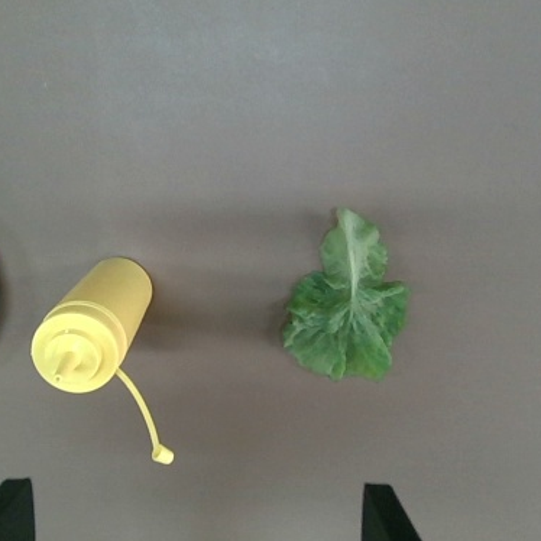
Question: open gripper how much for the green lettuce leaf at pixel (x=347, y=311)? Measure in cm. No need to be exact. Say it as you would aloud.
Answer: eleven centimetres

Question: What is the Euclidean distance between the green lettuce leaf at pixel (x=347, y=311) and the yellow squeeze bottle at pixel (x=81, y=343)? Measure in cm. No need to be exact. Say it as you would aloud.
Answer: twenty-six centimetres

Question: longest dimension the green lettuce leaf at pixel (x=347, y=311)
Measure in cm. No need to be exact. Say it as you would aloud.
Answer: fifteen centimetres

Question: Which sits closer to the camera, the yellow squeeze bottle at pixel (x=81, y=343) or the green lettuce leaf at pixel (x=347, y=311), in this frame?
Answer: the yellow squeeze bottle

